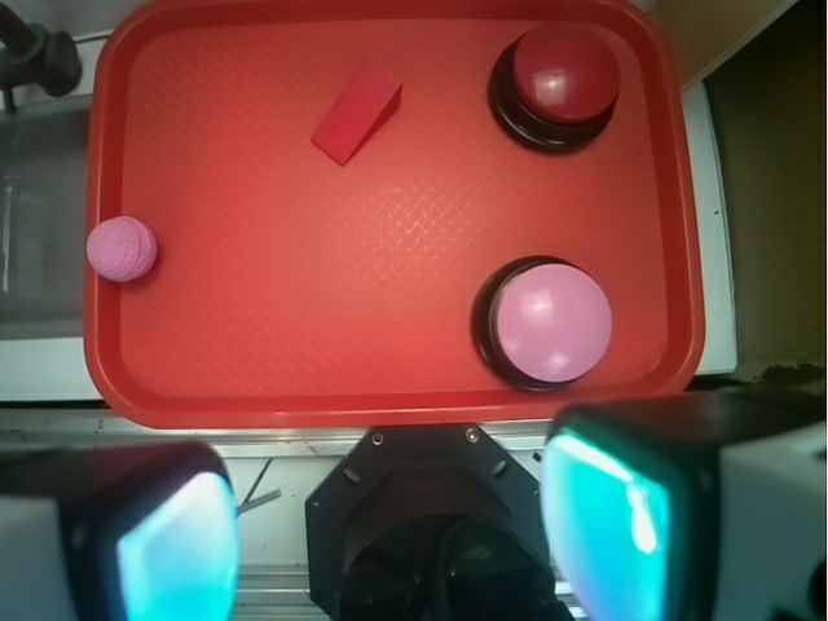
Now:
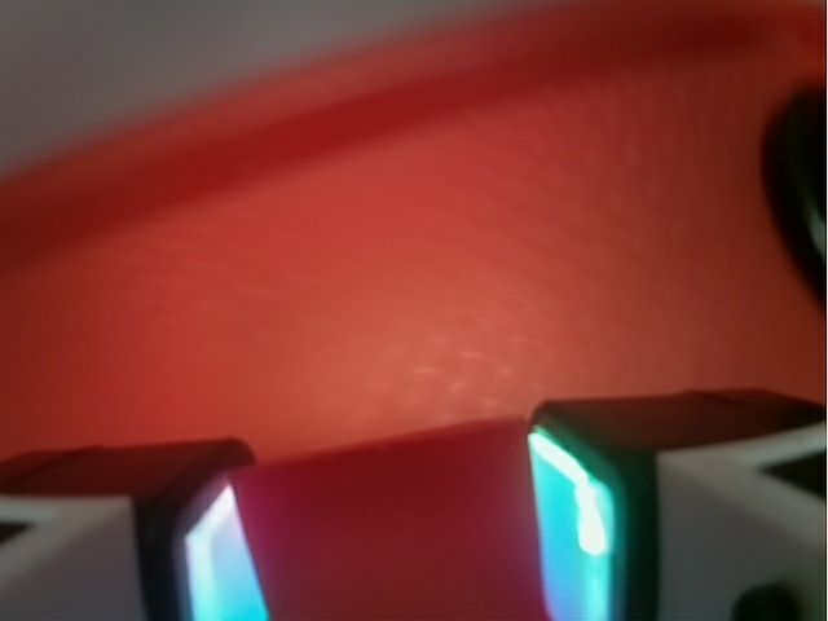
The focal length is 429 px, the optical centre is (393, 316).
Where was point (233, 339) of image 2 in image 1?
[294, 66]
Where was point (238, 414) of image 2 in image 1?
[288, 90]
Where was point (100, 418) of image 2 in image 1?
[240, 79]
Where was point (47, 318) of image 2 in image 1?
[228, 40]
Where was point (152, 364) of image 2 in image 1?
[263, 66]
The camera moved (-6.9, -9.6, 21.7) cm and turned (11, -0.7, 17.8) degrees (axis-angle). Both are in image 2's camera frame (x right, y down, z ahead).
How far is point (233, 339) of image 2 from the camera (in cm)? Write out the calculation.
In image 1: (294, 66)
Lens distortion: too large to triangulate
Estimated depth ≈ 10.6 cm
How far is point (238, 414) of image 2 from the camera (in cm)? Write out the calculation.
In image 1: (288, 90)
Lens distortion: small
With the camera's turn undone = (288, 90) rotated by (-11, 0.7, -17.8) degrees = (253, 224)
Parallax in y = 224 - 414 = -190 px
Pixels from centre = 224 - 316 = -92 px
Depth = (focal length × move down - pixels from centre × move ahead) / parallax = (429 × (-9.6) - (-92) × 21.7) / (-190) = (-4118.4 - (-1996.4)) / (-190) = -2122 / (-190) = 11.2 cm
